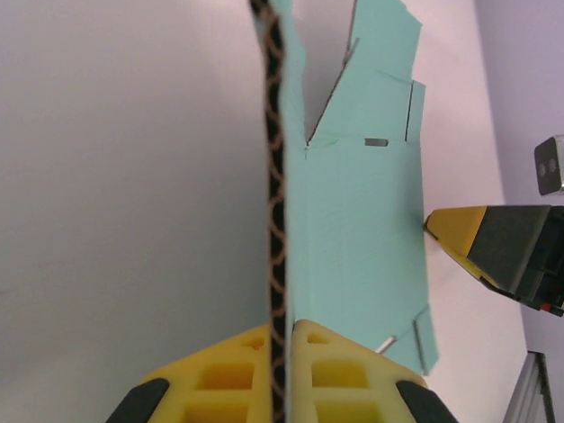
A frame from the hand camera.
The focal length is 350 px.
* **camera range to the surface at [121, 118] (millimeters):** 131
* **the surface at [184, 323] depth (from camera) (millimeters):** 142
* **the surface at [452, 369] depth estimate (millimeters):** 345
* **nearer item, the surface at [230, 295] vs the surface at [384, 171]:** surface at [230, 295]
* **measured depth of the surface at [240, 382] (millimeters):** 73
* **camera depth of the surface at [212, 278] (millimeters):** 154
